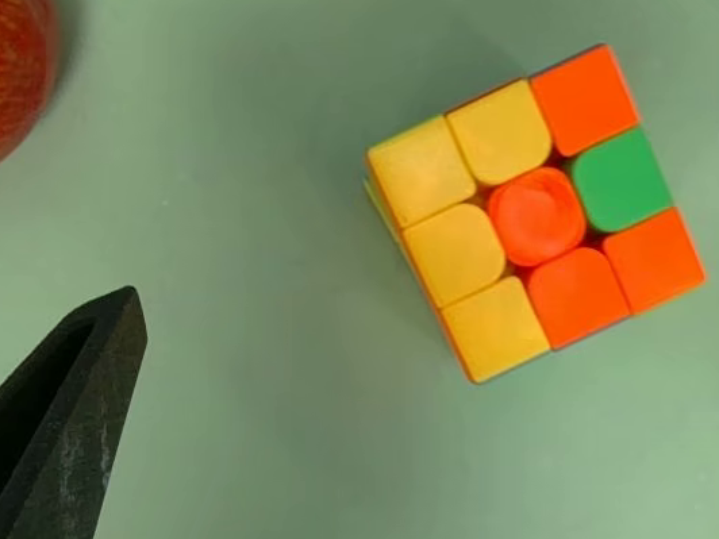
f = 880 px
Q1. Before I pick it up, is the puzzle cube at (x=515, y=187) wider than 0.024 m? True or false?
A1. True

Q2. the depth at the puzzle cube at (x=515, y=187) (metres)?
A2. 0.185 m

